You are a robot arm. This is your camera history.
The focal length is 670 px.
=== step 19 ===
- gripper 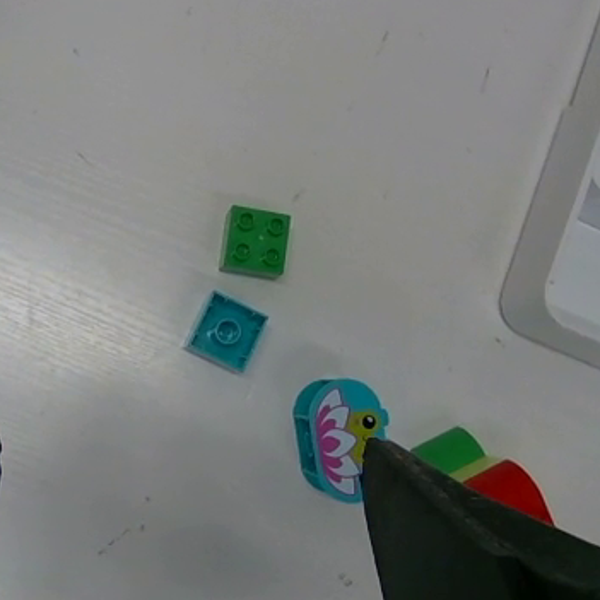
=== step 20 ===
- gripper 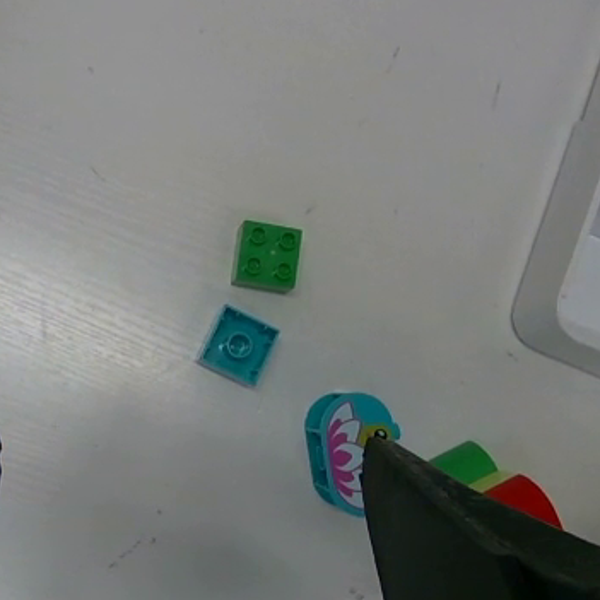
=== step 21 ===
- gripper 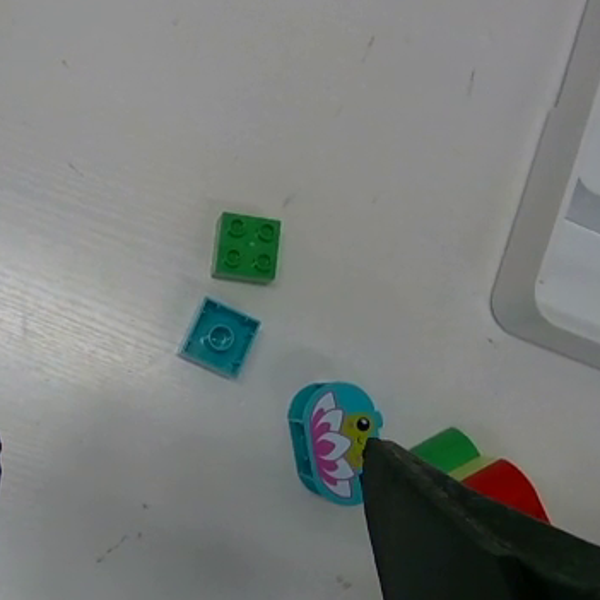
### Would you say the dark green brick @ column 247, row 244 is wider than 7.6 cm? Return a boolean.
False

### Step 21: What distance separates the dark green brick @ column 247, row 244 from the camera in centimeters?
34.8 cm or so.

